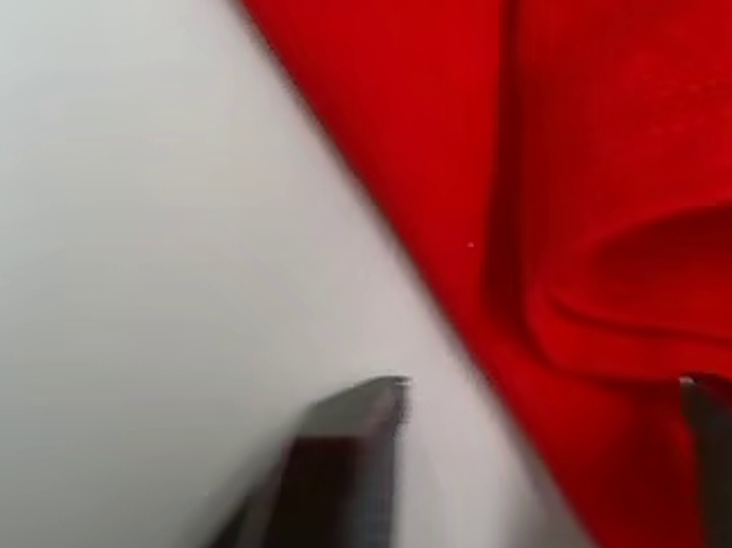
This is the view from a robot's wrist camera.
<question>If you stretched a string from the spot at (576, 537) straight to the spot at (75, 204), how long would it be?</question>
<answer>0.068 m.</answer>
<question>Which of the spot at (576, 537) and the spot at (343, 485) is at the front, depth-wise?</question>
<answer>The spot at (343, 485).</answer>
<question>the depth at the spot at (551, 166)?</question>
<answer>0.095 m.</answer>
<question>Quick one: depth of the spot at (651, 361)?</question>
<answer>0.095 m.</answer>
<question>What distance separates the spot at (610, 78) from the camera?</question>
<answer>0.098 m.</answer>
<question>How far apart are the spot at (404, 377) and the spot at (651, 361) in real space, point to point?</question>
<answer>0.029 m.</answer>
<question>Give an estimate of the distance between the spot at (610, 78) and the spot at (343, 485).</question>
<answer>0.055 m.</answer>
<question>How far is the spot at (75, 204) from me, looking through this camera?</question>
<answer>0.104 m.</answer>
